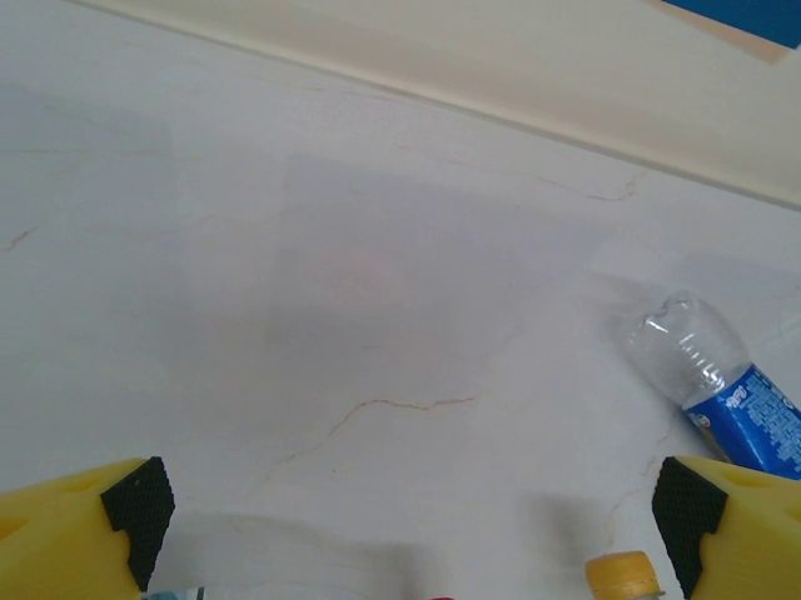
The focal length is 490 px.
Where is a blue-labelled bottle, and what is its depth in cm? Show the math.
Position in the image: (725, 391)
Endpoints: (690, 417), (749, 358)
Apparent span = √((749 − 690)² + (417 − 358)²) = 83 px
True span ≈ 5.3 cm
Distance from the camera = focal length × true span ÷ apparent span = 490 × 5.3 ÷ 83 = 31.3 cm
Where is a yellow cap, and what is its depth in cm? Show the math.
Position in the image: (622, 576)
Endpoints: (587, 581), (654, 572)
Apparent span = √((654 − 587)² + (581 − 572)²) = 68 px
True span ≈ 3.0 cm
Distance from the camera = focal length × true span ÷ apparent span = 490 × 3.0 ÷ 68 = 21.6 cm
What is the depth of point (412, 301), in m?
0.32
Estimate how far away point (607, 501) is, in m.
0.28
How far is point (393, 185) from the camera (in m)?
0.37
